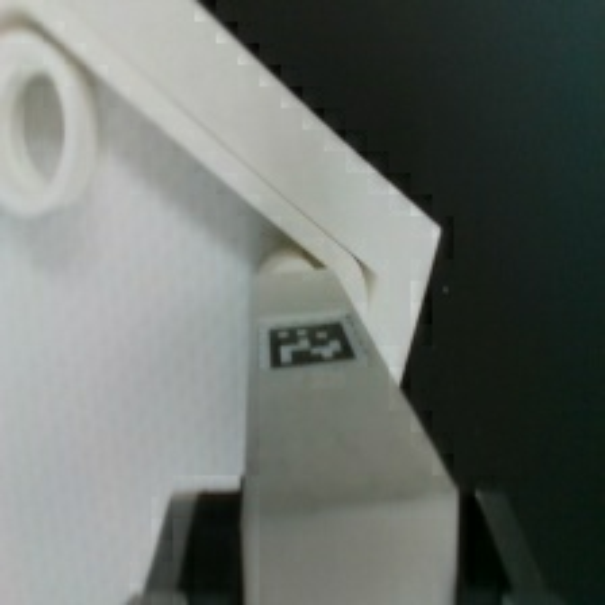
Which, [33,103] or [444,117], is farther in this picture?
[444,117]

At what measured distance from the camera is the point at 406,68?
0.626 feet

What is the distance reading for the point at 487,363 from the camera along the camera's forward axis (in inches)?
8.30

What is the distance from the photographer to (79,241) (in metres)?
0.177

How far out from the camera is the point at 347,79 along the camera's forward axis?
0.187 metres

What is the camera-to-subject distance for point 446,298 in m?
0.204

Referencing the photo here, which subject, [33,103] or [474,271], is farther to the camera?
[474,271]

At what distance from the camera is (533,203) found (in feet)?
0.675

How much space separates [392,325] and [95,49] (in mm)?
123

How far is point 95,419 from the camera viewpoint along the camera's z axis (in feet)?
0.605

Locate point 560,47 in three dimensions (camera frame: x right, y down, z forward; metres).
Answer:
(0.119, -0.066, 0.200)

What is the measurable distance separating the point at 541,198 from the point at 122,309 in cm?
19.5

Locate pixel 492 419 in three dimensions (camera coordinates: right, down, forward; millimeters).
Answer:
(93, 34, 214)

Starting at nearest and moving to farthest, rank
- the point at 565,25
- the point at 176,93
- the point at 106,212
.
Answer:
the point at 176,93 → the point at 106,212 → the point at 565,25

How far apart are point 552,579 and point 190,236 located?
0.694 feet

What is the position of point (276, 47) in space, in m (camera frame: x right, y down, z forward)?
(-0.013, -0.060, 0.182)

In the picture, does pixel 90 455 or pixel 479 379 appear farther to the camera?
pixel 479 379

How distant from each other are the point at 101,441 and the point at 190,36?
0.105 m

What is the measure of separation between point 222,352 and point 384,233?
7.7cm

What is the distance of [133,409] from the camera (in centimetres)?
18.6

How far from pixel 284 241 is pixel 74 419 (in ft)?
0.327

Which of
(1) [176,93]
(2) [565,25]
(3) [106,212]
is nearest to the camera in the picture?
(1) [176,93]

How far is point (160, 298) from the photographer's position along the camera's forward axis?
0.183 metres
